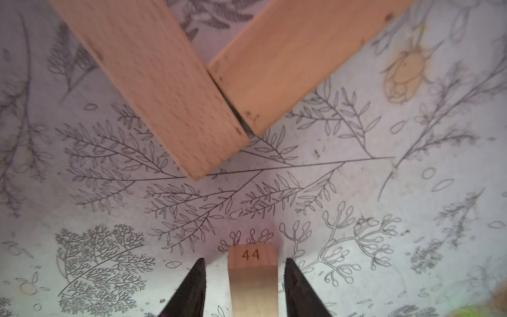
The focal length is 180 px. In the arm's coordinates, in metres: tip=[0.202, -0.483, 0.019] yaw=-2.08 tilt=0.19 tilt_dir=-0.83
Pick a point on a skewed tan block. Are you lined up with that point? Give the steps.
Skewed tan block: at (131, 34)
Going straight down, the gripper lands at: (247, 264)
Offset right in the picture ≈ -0.039 m
Offset up in the picture ≈ 0.099 m
Picture right, in the arm's axes = (cos(yaw), sin(yaw)) = (cos(-2.08), sin(-2.08)) = (-0.487, -0.873)
Picture up, in the arm's axes = (-sin(yaw), cos(yaw)) = (0.873, -0.487)
Move = offset right * picture right + offset up * picture up = -0.039 * (-0.487, -0.873) + 0.099 * (0.873, -0.487) = (0.105, -0.014) m
New position = tip + move = (0.202, -0.483) + (0.105, -0.014) = (0.307, -0.497) m
Length of the move = sqrt(0.105^2 + (-0.014)^2) = 0.106 m
Lined up (within 0.02 m)? 0.106 >= 0.02, so no
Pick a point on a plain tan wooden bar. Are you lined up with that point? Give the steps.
Plain tan wooden bar: at (300, 38)
Going straight down, the gripper lands at: (247, 264)
Offset right in the picture ≈ 0.018 m
Offset up in the picture ≈ 0.097 m
Picture right, in the arm's axes = (cos(yaw), sin(yaw)) = (cos(-2.08), sin(-2.08)) = (-0.487, -0.873)
Picture up, in the arm's axes = (-sin(yaw), cos(yaw)) = (0.873, -0.487)
Move = offset right * picture right + offset up * picture up = 0.018 * (-0.487, -0.873) + 0.097 * (0.873, -0.487) = (0.076, -0.063) m
New position = tip + move = (0.202, -0.483) + (0.076, -0.063) = (0.278, -0.546) m
Length of the move = sqrt(0.076^2 + (-0.063)^2) = 0.099 m
Lined up (within 0.02 m)? 0.099 >= 0.02, so no
